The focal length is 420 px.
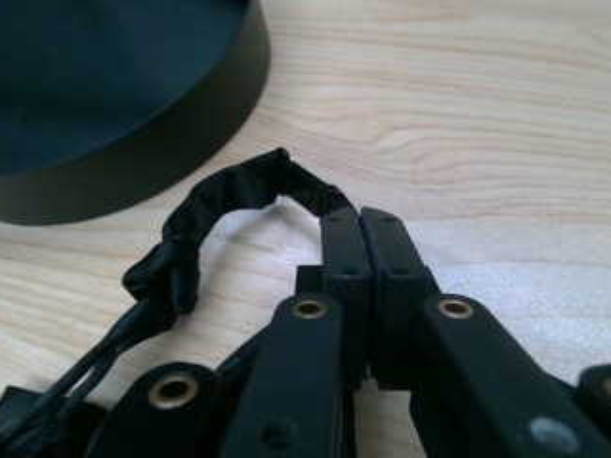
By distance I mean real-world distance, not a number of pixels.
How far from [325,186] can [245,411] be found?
7.3cm

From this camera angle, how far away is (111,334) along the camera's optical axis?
95 mm

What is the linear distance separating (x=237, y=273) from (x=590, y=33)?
0.551 feet

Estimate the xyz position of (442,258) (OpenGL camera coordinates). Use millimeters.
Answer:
(41, -9, -124)

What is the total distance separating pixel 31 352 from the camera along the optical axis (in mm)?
128

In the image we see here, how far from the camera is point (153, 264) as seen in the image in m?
0.098

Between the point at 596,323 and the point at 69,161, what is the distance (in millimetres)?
156

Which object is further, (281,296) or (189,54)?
(189,54)

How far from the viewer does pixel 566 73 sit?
0.153 m

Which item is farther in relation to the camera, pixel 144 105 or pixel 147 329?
pixel 144 105

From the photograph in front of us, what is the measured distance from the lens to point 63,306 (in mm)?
134

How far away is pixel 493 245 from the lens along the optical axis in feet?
0.406

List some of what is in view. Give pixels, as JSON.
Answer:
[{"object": "black bow tie", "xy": [207, 224]}]

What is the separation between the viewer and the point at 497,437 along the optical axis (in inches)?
1.84

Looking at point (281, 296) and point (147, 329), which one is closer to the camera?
point (147, 329)

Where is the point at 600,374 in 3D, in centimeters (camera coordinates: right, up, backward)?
(4.2, -2.1, -5.7)

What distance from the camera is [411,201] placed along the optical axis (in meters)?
0.135

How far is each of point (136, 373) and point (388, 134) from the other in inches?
4.37
